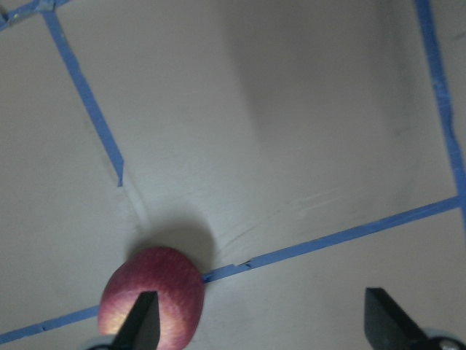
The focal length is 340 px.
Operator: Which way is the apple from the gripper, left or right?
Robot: Left
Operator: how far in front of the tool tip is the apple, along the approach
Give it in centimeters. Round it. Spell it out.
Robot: Eight centimetres
